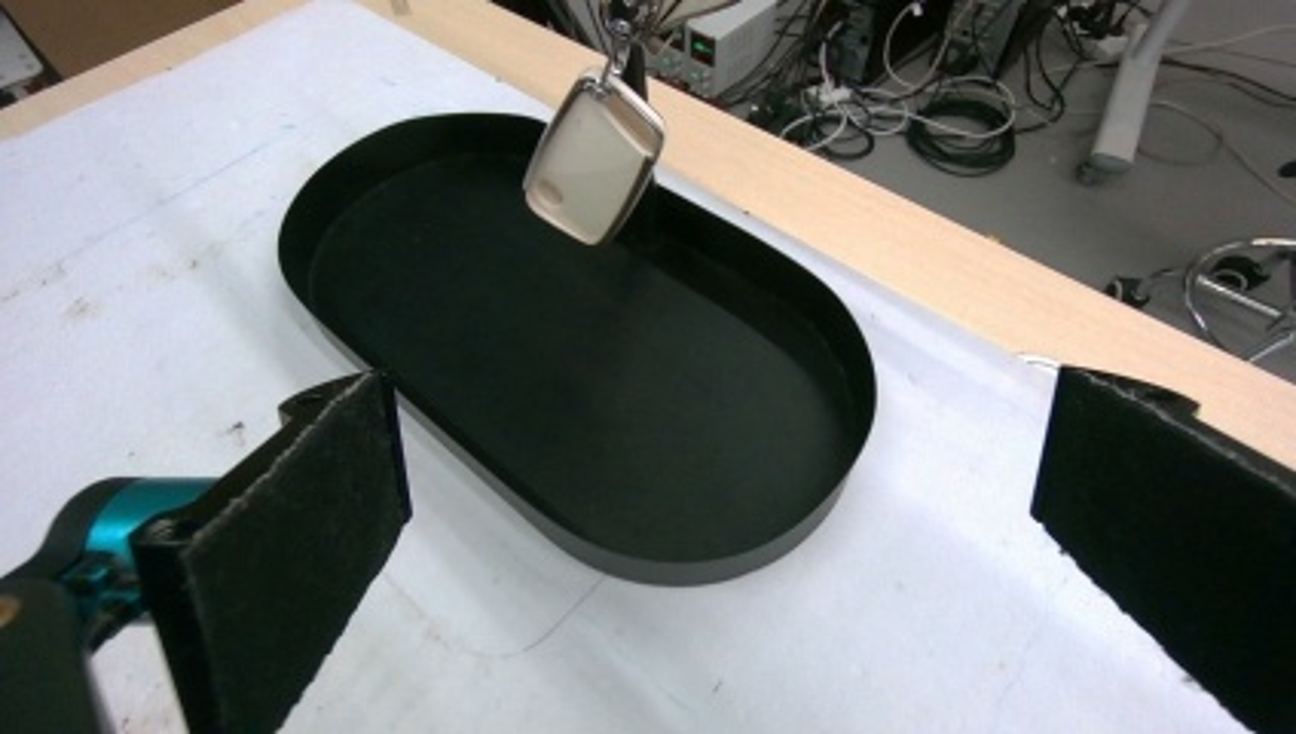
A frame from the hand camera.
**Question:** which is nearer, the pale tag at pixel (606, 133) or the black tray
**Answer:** When the pale tag at pixel (606, 133) and the black tray are compared by distance to the camera, the closer is the pale tag.

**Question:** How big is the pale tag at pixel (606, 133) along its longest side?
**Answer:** At its longest, the pale tag at pixel (606, 133) measures roughly 5.2cm.

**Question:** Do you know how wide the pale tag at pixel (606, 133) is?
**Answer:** The physical width of the pale tag at pixel (606, 133) comes out to 3.6cm.

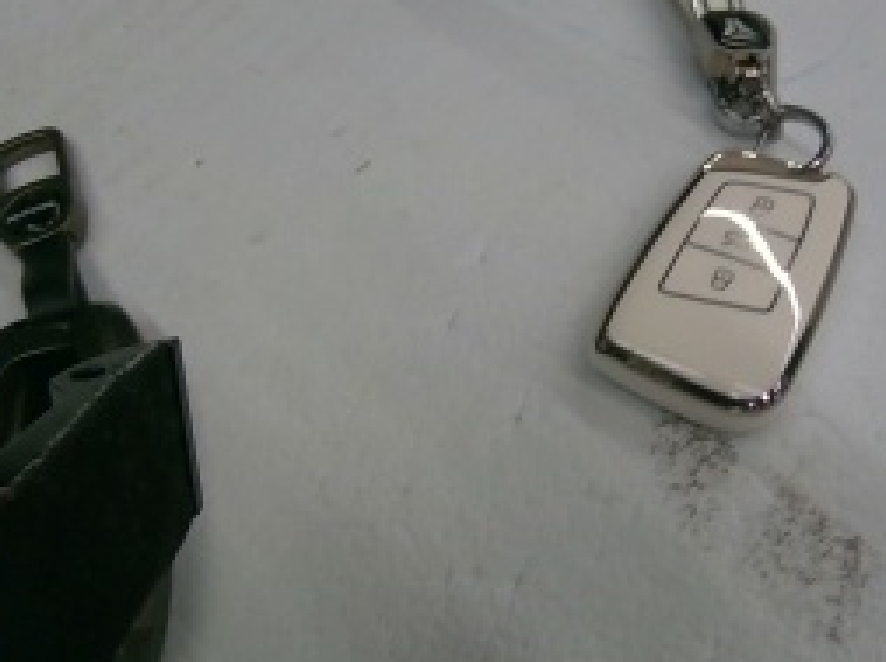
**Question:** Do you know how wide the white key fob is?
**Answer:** The physical width of the white key fob comes out to 3.7cm.

